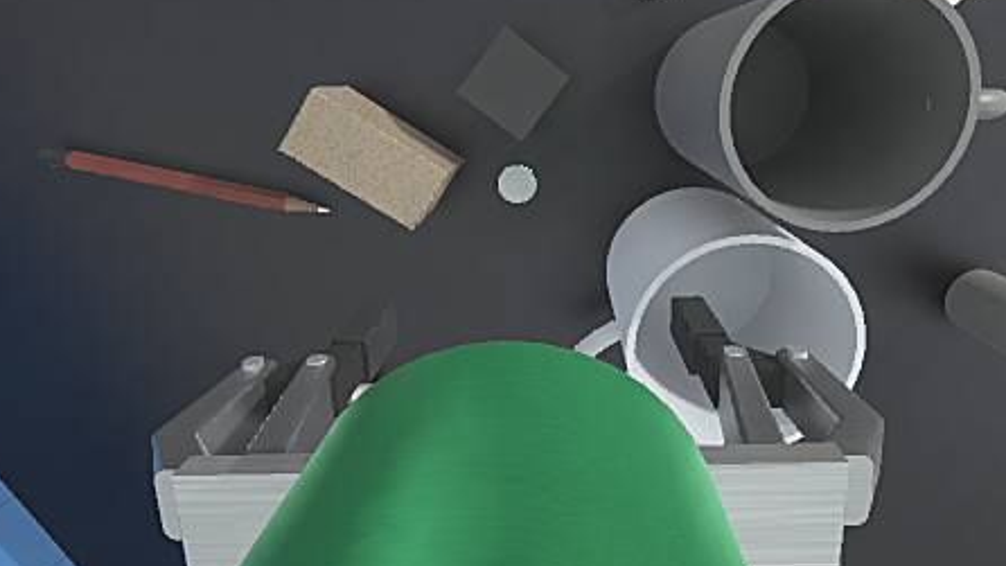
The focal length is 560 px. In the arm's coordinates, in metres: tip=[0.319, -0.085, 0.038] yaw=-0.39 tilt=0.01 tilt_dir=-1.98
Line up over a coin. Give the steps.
Coin: at (517, 183)
Going straight down, the gripper lands at: (543, 220)
Gap right in the picture ≈ -0.012 m
Gap up in the picture ≈ 0.020 m
Picture right, in the arm's axes = (cos(yaw), sin(yaw)) = (cos(-0.39), sin(-0.39)) = (0.925, -0.380)
Picture up, in the arm's axes = (-sin(yaw), cos(yaw)) = (0.380, 0.925)
Move = gap right * picture right + gap up * picture up = -0.012 * (0.925, -0.380) + 0.020 * (0.380, 0.925) = (-0.004, 0.023) m
New position = tip + move = (0.319, -0.085) + (-0.004, 0.023) = (0.315, -0.062) m
Length of the move = sqrt((-0.004)^2 + 0.023^2) = 0.023 m
Lined up to begin with (within 0.02 m)? 0.023 >= 0.02, so no
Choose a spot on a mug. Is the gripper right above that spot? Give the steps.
Mug: at (734, 285)
Going straight down, the gripper lands at: (543, 220)
Gap right in the picture ≈ 0.100 m
Gap up in the picture ≈ -0.037 m
Picture right, in the arm's axes = (cos(yaw), sin(yaw)) = (cos(-0.39), sin(-0.39)) = (0.925, -0.380)
Picture up, in the arm's axes = (-sin(yaw), cos(yaw)) = (0.380, 0.925)
Move = gap right * picture right + gap up * picture up = 0.100 * (0.925, -0.380) + (-0.037) * (0.380, 0.925) = (0.078, -0.072) m
New position = tip + move = (0.319, -0.085) + (0.078, -0.072) = (0.397, -0.157) m
Length of the move = sqrt(0.078^2 + (-0.072)^2) = 0.106 m
Lined up (within 0.02 m)? 0.106 >= 0.02, so no
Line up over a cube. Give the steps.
Cube: at (513, 84)
Going straight down, the gripper lands at: (543, 220)
Gap right in the picture ≈ -0.009 m
Gap up in the picture ≈ 0.070 m
Picture right, in the arm's axes = (cos(yaw), sin(yaw)) = (cos(-0.39), sin(-0.39)) = (0.925, -0.380)
Picture up, in the arm's axes = (-sin(yaw), cos(yaw)) = (0.380, 0.925)
Move = gap right * picture right + gap up * picture up = -0.009 * (0.925, -0.380) + 0.070 * (0.380, 0.925) = (0.018, 0.068) m
New position = tip + move = (0.319, -0.085) + (0.018, 0.068) = (0.337, -0.017) m
Length of the move = sqrt(0.018^2 + 0.068^2) = 0.070 m
Lined up to begin with (within 0.02 m)? 0.070 >= 0.02, so no
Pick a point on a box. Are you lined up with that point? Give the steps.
Box: at (371, 154)
Going straight down, the gripper lands at: (543, 220)
Gap right in the picture ≈ -0.071 m
Gap up in the picture ≈ 0.042 m
Picture right, in the arm's axes = (cos(yaw), sin(yaw)) = (cos(-0.39), sin(-0.39)) = (0.925, -0.380)
Picture up, in the arm's axes = (-sin(yaw), cos(yaw)) = (0.380, 0.925)
Move = gap right * picture right + gap up * picture up = -0.071 * (0.925, -0.380) + 0.042 * (0.380, 0.925) = (-0.050, 0.066) m
New position = tip + move = (0.319, -0.085) + (-0.050, 0.066) = (0.269, -0.019) m
Length of the move = sqrt((-0.050)^2 + 0.066^2) = 0.083 m
Lined up (within 0.02 m)? 0.083 >= 0.02, so no
